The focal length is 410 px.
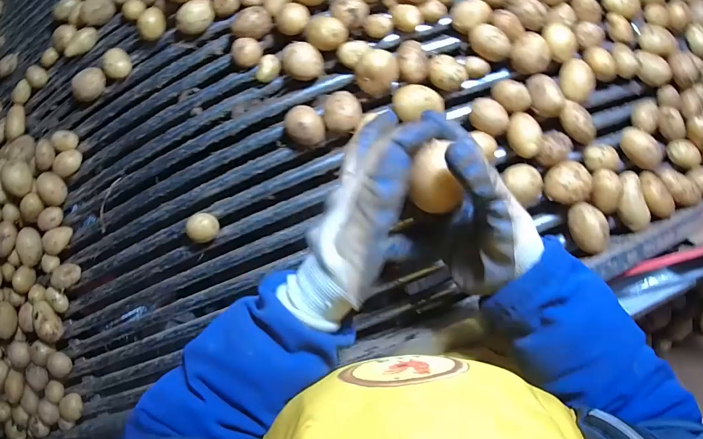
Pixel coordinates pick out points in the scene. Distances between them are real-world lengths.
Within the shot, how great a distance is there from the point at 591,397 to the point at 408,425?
0.19 m

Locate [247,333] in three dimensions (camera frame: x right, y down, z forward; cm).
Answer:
(-7.5, 8.1, 27.8)

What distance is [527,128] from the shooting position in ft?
1.38

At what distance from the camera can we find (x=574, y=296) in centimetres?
28.2

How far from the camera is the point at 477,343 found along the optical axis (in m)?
0.41

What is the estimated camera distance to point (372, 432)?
0.541 feet

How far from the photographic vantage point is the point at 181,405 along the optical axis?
27.5cm

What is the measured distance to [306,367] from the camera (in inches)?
10.92

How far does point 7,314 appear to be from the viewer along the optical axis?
1.513ft

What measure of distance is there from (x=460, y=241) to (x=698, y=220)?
37.1 cm

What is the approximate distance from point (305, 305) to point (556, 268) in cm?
19.3

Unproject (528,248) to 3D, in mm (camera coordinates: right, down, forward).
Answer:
(132, 19, 284)

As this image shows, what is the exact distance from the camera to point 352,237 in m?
0.26

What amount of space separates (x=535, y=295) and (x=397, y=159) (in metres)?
0.15

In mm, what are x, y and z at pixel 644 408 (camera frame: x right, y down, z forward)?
(237, 145, 238)

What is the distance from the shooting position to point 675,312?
23.64 inches
